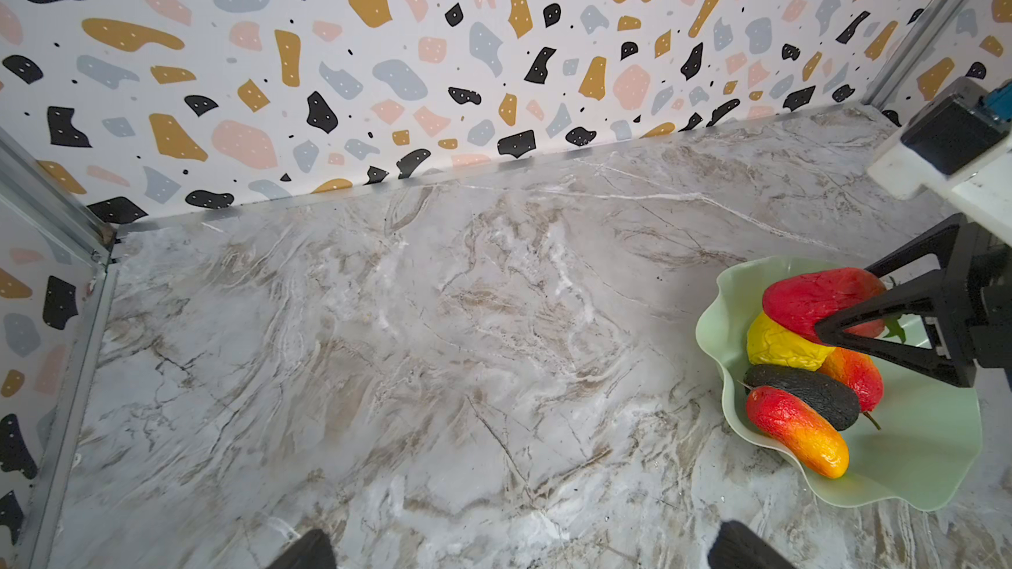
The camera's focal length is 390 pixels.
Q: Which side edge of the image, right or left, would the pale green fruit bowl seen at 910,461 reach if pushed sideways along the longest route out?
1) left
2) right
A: 1) left
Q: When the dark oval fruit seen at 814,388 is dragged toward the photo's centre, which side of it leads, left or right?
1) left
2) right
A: 1) left
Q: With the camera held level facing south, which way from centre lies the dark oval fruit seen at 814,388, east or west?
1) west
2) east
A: 1) west
